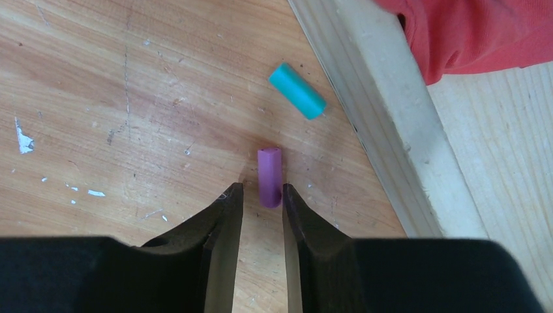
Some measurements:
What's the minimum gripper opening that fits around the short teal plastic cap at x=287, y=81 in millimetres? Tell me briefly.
Close to 12 mm.
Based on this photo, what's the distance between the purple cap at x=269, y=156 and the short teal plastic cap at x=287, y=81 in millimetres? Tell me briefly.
It's about 38 mm.
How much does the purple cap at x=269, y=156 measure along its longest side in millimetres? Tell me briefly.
Estimated 32 mm.
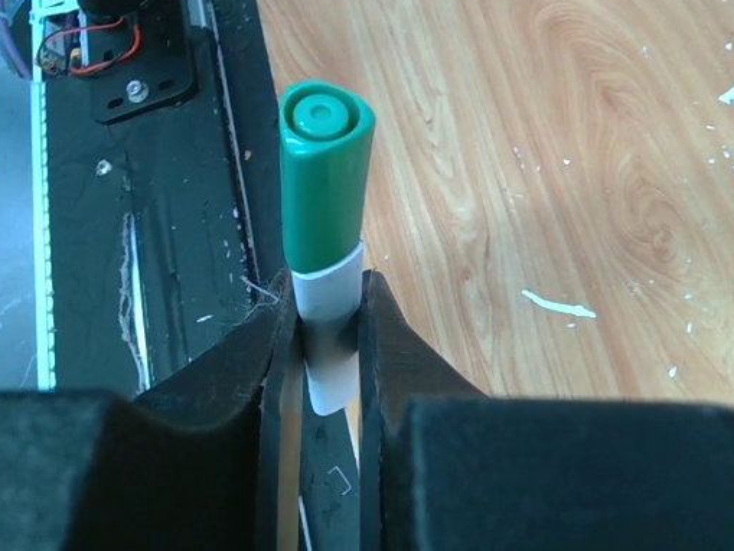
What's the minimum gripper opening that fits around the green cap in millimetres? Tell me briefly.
Close to 11 mm.
